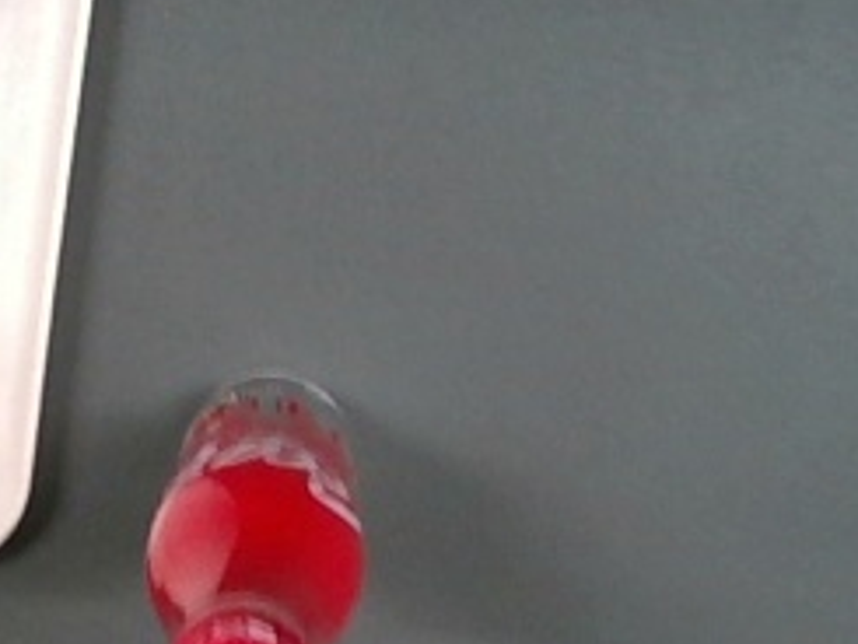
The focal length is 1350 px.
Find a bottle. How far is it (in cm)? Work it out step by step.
Pixel: (257, 526)
Opposite edges: (148, 574), (362, 574)
Apparent size = 362 − 148 = 214 px
True size ≈ 4.9 cm
Distance = focal length × true size ÷ apparent size = 1350 × 4.9 ÷ 214 = 30.9 cm
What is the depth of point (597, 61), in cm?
40.0
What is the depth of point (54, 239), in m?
0.407
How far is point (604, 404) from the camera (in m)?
0.423
